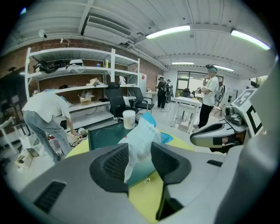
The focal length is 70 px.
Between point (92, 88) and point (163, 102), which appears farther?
point (163, 102)

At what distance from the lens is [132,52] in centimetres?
245.1

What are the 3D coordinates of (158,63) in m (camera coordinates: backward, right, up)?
(-3.884, 1.294, 3.191)

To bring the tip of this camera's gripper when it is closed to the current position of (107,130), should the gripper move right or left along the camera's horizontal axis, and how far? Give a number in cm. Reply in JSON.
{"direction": "left", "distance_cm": 15.5}

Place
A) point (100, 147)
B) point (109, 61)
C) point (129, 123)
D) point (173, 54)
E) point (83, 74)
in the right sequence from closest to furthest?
point (100, 147), point (129, 123), point (83, 74), point (109, 61), point (173, 54)

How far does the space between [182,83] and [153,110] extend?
4.535 m

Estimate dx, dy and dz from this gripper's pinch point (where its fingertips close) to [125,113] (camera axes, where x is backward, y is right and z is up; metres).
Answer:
(-0.178, -0.069, 0.044)

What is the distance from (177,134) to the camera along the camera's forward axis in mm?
1545

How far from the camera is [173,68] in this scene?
5.077 meters

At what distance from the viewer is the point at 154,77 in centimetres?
454.9

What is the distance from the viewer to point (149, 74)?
404.9 centimetres

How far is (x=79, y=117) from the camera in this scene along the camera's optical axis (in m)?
1.637

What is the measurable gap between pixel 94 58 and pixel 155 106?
361.3cm

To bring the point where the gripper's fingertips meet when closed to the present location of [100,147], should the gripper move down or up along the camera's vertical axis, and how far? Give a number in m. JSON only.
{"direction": "down", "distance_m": 0.072}

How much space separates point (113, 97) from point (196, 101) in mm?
2189

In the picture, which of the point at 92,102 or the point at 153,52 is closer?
the point at 92,102

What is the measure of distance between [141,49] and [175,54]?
6.444 ft

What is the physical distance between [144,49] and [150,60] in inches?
28.28

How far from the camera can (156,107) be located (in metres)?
3.823

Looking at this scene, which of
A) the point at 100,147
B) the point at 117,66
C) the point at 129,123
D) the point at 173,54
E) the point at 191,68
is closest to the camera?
the point at 100,147

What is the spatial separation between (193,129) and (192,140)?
2157 mm

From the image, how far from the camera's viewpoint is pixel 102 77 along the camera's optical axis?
6.476 ft

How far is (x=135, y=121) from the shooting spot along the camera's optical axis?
366 mm

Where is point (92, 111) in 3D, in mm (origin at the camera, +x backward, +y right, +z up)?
(-1987, -1616, -30)

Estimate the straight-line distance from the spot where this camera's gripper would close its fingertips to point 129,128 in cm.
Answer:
20.2

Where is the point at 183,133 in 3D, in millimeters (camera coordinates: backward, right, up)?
(-1592, 1201, -629)

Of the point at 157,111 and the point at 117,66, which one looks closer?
the point at 117,66
